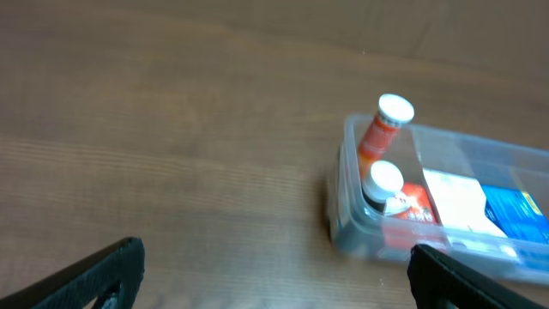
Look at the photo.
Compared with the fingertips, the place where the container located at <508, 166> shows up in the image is higher.
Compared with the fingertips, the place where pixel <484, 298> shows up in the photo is lower.
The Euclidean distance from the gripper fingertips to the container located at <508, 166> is 38.7 centimetres.
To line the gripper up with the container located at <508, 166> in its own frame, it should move 29.3 centimetres to the right and 9.3 centimetres down.
